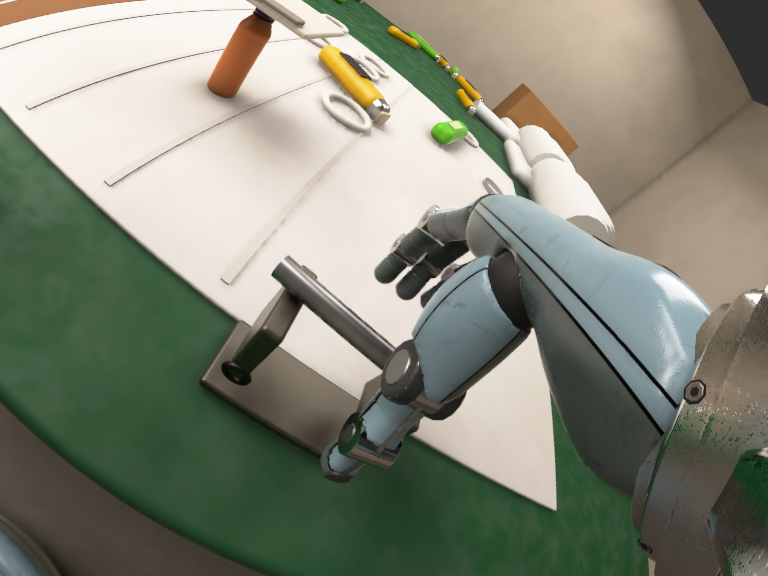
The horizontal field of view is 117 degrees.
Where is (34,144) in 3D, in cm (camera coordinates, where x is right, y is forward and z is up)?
(-28.7, 19.7, 11.8)

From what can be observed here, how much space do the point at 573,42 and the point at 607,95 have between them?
0.460 m

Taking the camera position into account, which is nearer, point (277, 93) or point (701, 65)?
point (277, 93)

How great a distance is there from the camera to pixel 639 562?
1.508 ft

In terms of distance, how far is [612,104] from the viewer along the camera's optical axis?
2160 mm

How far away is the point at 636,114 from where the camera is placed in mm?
2143

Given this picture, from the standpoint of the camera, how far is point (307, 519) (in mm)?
213

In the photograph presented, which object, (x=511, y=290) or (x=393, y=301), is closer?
(x=511, y=290)

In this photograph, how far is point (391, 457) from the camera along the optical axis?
0.132 meters

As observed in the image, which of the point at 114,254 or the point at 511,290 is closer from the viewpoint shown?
the point at 511,290

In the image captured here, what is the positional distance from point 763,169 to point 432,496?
2.834m

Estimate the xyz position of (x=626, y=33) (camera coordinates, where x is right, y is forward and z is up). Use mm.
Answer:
(1692, 1805, 1775)

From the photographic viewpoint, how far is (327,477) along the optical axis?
0.469 feet

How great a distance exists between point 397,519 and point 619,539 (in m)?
0.507

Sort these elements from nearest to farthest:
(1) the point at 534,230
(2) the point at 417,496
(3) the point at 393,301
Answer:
1. (1) the point at 534,230
2. (2) the point at 417,496
3. (3) the point at 393,301

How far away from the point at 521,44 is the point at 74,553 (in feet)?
10.476

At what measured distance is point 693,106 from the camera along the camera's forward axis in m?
1.936

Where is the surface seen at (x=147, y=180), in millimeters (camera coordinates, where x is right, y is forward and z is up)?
(-199, 263, 90)

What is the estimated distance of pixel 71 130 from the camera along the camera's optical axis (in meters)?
0.226

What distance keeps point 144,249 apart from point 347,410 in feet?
0.645

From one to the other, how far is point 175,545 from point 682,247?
2.803 meters

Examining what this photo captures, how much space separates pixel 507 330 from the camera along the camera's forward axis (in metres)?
0.103

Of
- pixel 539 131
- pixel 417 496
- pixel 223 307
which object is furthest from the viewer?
pixel 539 131
